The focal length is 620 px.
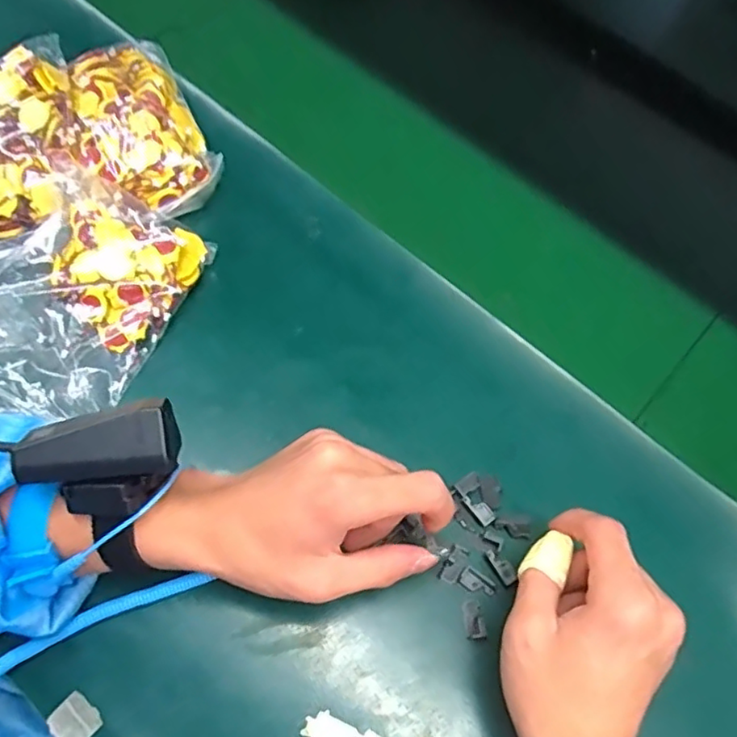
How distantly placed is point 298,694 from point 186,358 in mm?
215

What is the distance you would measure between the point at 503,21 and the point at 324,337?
1.804ft

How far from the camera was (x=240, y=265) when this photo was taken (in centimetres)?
44.3

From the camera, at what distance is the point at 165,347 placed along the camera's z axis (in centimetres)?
40.4

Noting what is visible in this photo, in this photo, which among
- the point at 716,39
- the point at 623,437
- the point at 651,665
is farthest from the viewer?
the point at 716,39

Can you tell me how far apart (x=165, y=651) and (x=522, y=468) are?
0.777ft

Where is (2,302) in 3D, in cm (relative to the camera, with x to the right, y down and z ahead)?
(-22.2, -3.7, 38.3)

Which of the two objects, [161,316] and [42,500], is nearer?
[42,500]

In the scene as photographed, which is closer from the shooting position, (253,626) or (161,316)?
(253,626)

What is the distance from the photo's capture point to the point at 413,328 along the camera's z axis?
1.412ft

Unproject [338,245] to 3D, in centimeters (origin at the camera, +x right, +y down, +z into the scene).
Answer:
(-2.1, -8.3, 45.2)

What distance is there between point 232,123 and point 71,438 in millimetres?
298

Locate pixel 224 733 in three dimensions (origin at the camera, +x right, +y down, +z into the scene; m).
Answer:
(-0.075, 0.192, 0.300)

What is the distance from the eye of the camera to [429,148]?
1.912ft

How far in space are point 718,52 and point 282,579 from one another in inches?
30.45

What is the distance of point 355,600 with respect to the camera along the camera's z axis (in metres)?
0.341

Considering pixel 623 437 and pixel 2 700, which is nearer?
pixel 623 437

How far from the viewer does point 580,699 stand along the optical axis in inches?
10.22

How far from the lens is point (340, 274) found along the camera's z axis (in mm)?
443

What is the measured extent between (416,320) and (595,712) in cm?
26.3

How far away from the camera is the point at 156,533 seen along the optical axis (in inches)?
11.31

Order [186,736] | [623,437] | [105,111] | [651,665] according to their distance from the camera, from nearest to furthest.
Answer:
[651,665] → [186,736] → [623,437] → [105,111]

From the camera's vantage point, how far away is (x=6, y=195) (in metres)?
0.419
